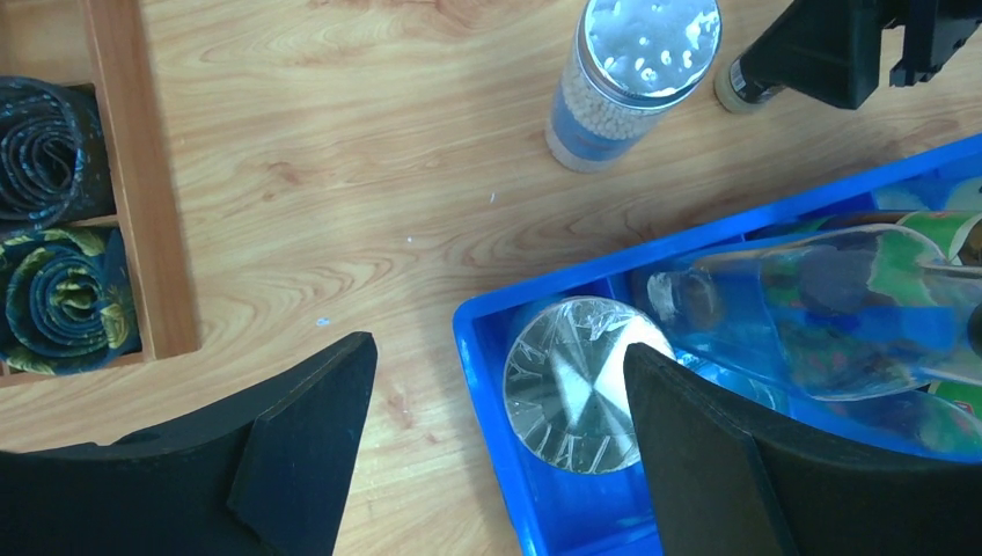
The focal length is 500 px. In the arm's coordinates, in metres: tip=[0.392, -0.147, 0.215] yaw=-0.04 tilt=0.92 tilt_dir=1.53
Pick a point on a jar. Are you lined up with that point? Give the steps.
Jar: at (576, 388)
Where the gripper would land, going straight down: (498, 325)
Error right in the picture ≈ 0.031 m
Error up in the picture ≈ -0.019 m
Picture right, in the arm's axes = (cos(yaw), sin(yaw)) = (cos(-0.04), sin(-0.04)) = (0.999, -0.040)
Picture up, in the arm's axes = (-sin(yaw), cos(yaw)) = (0.040, 0.999)
Move = error right · picture right + error up · picture up = 0.031 · (0.999, -0.040) + (-0.019) · (0.040, 0.999) = (0.030, -0.020) m
New position = tip + move = (0.392, -0.147) + (0.030, -0.020) = (0.422, -0.167) m
Length of the move = √(0.030² + (-0.020)²) = 0.036 m
Lined up (within 0.02 m)? 0.036 ≥ 0.02, so no
